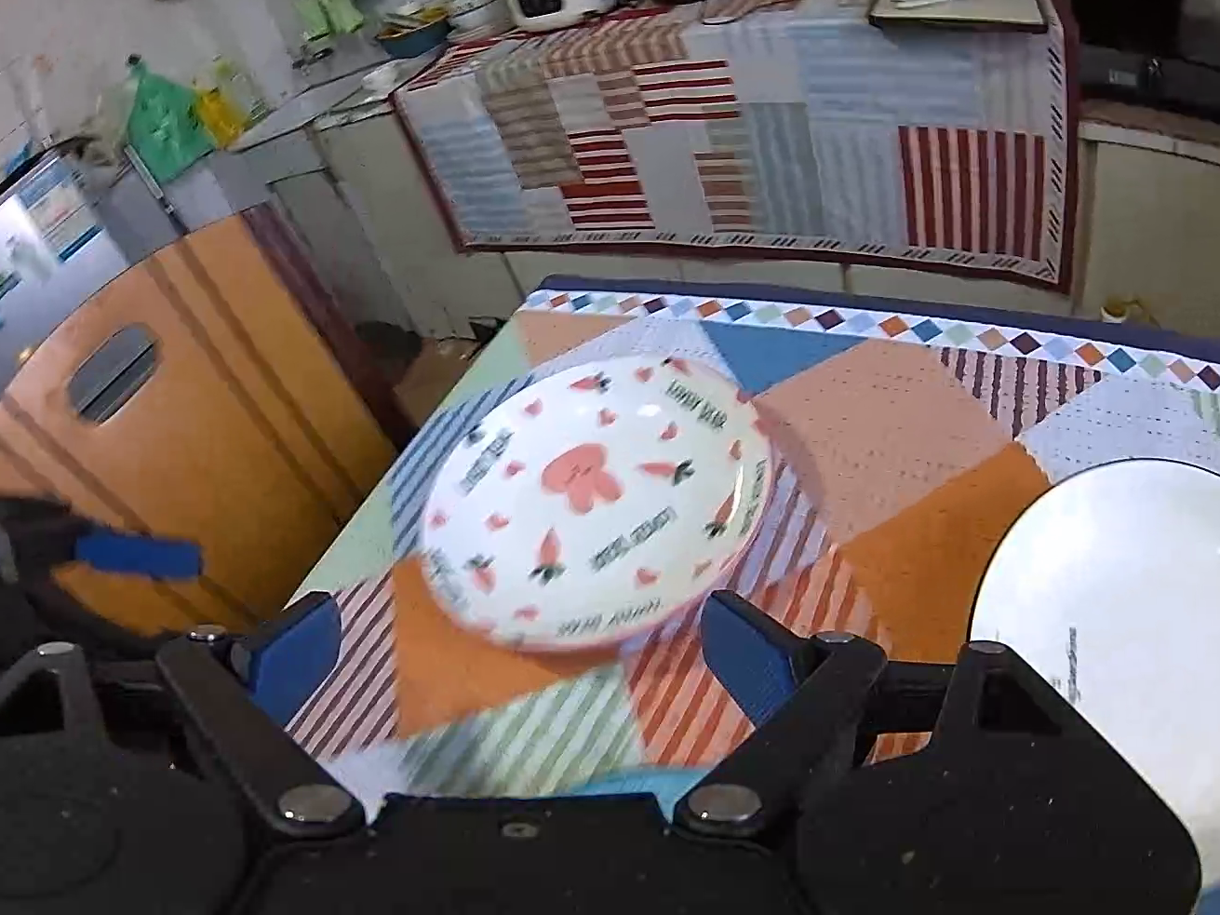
Query: Can you estimate how wide the lettered plate seen at [606, 496] actually is in centimetres?
Result: 19.4 cm
